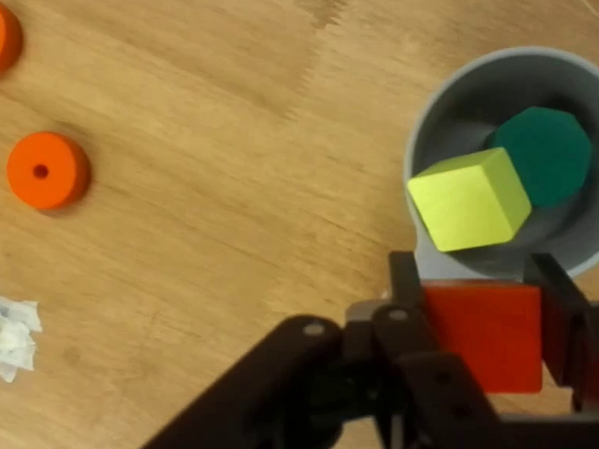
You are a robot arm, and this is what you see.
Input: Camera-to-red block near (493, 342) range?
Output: 145mm
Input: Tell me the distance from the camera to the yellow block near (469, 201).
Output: 189mm
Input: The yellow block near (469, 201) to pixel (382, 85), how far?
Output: 94mm
